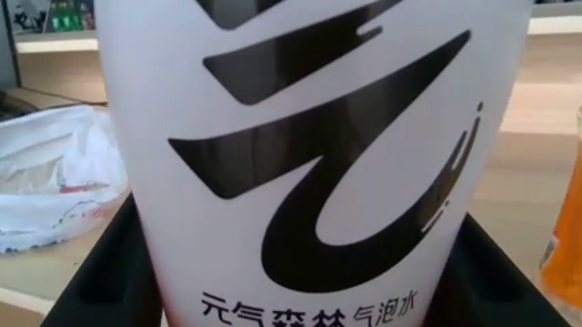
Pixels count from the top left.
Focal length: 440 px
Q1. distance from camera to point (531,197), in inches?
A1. 17.8in

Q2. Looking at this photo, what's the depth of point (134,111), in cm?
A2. 6.4cm

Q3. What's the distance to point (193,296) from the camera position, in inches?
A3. 3.0in

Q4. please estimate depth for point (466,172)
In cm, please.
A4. 7.2cm

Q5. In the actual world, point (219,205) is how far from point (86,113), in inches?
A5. 23.8in

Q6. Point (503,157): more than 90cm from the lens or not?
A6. no

